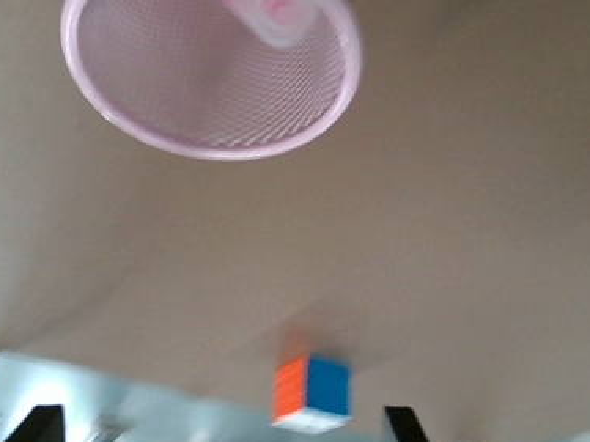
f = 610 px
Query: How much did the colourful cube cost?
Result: I can't tell that from the photo.
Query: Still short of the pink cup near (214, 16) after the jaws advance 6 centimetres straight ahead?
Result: yes
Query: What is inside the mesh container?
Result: Something pink and whitish.
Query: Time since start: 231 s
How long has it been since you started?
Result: 231 seconds.
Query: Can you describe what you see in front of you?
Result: I see a plain brownish surface with a pale pink, round mesh container near the top, which has something pink and whitish inside it. Near the bottom is a small cube with orange, blue and white faces, close to a shiny pale strip. Two dark gripper tips show at the bottom edge.
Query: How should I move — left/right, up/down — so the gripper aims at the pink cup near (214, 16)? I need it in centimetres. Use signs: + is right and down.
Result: -0.9, -12.6
